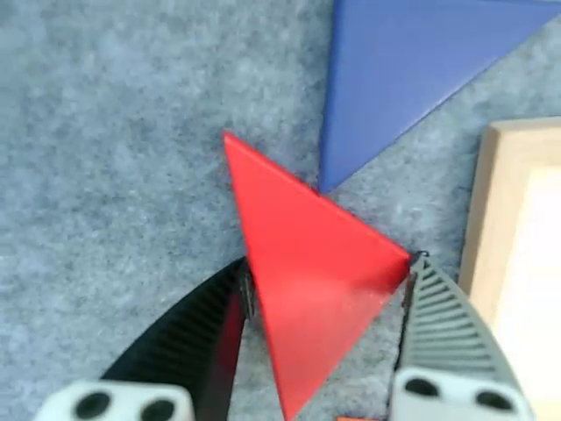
> how far between the spot at pixel (35, 400) and the red triangle @ (316, 281)
Measure in m. Tell me briefly.
About 0.126 m, straight-line.
> How far back from the lens is the red triangle @ (316, 281)? Measure in m. Tell me briefly.
The red triangle @ (316, 281) sits about 0.114 m away.
> Camera distance of the spot at pixel (445, 213)? Measure in m. Tell me briefly.
About 0.114 m from the camera.
> Depth of the spot at pixel (35, 400) from the viewer? Measure in m. Tell me briefly.
Depth: 0.155 m.
> In this picture, how far from the camera is the spot at pixel (529, 278)? Measure in m. Tell me briefly.
I'd estimate 0.124 m.
